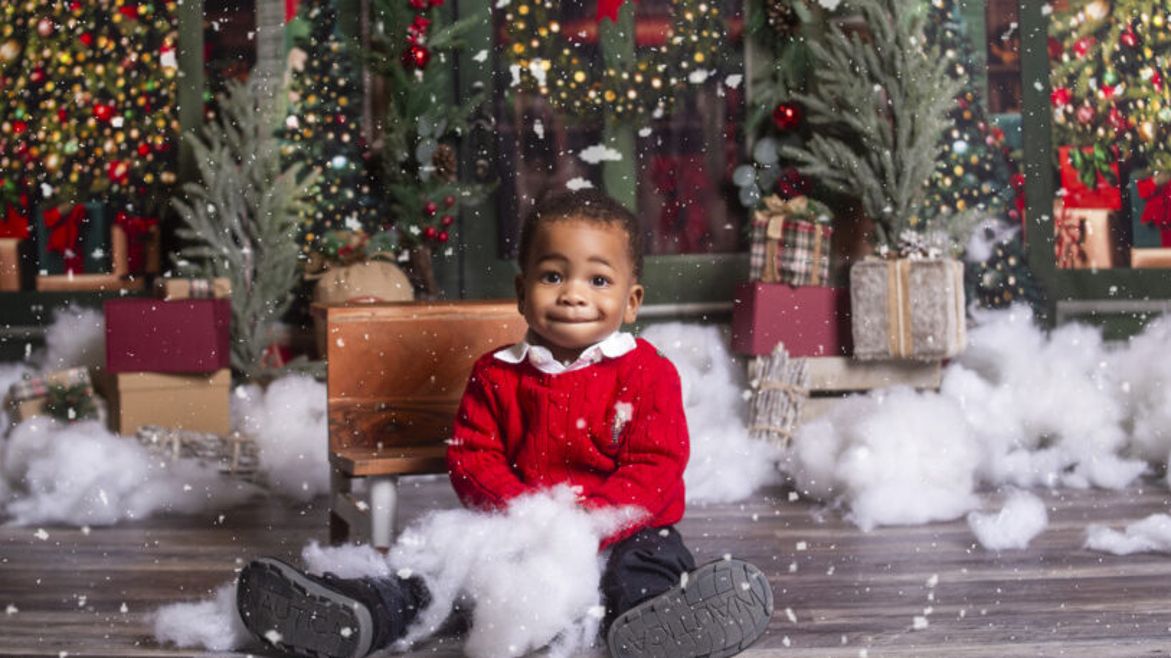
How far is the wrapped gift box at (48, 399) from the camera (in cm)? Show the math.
Edge pixels: (4, 407), (98, 394)
True span ≈ 34.1 cm
Span in pixels = sqrt((98 - 4)^2 + (407 - 394)^2) = 95 px
Focal length ≈ 1270 px
Depth = focal length * true span / span in pixels = 1270 * 34.1 / 95 = 455.9 cm
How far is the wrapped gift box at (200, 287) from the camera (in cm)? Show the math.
Edge pixels: (163, 289), (231, 287)
True span ≈ 25.3 cm
Span in pixels = sqrt((231 - 163)^2 + (289 - 287)^2) = 68 px
Depth = focal length * true span / span in pixels = 1270 * 25.3 / 68 = 472.5 cm
